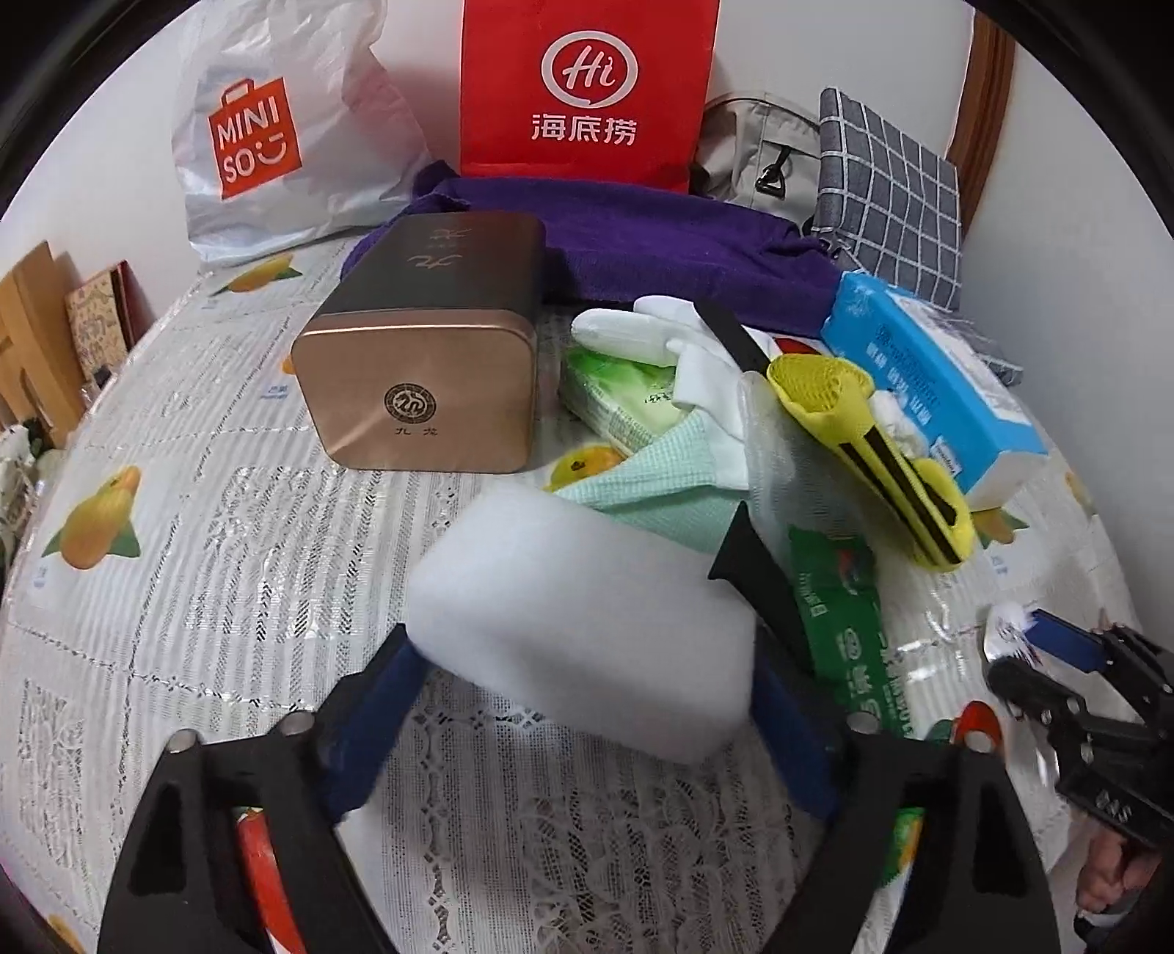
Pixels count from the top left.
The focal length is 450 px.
For the white Miniso bag at x=348, y=160 to be centred across the width of the image, it must move to the right.
In order to be centred horizontally, the blue tissue pack would have to be shifted to the left.
the depth move for the blue tissue pack to reach the white sponge block at x=577, y=614, relative to the camera, is closer
the depth move for the purple fabric bag at x=690, y=240 to reach the blue tissue pack, relative to the camera, is closer
Sliding the blue tissue pack over to the white Miniso bag at x=348, y=160 would move it in the image in this vertical direction: up.
